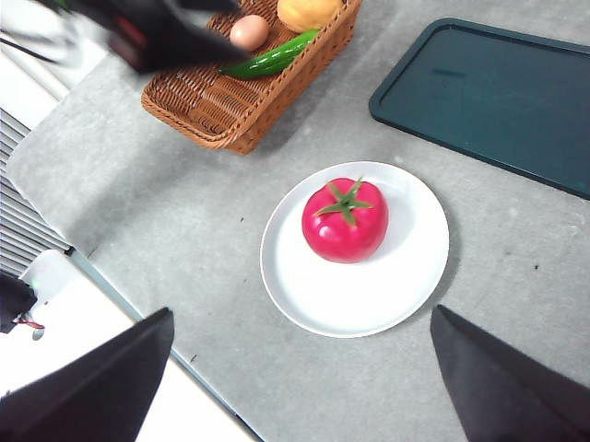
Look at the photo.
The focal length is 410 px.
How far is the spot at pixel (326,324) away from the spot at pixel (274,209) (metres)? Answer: About 0.152 m.
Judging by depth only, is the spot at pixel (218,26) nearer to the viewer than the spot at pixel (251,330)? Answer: No.
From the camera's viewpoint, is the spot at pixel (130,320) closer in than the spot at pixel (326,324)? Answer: No.
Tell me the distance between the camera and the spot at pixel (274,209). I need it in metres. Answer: About 0.475 m.
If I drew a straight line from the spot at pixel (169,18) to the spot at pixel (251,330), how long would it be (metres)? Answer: About 0.284 m.
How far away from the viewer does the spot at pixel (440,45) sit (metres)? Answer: About 0.494 m.
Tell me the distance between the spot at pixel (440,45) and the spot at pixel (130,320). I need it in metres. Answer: About 0.482 m.
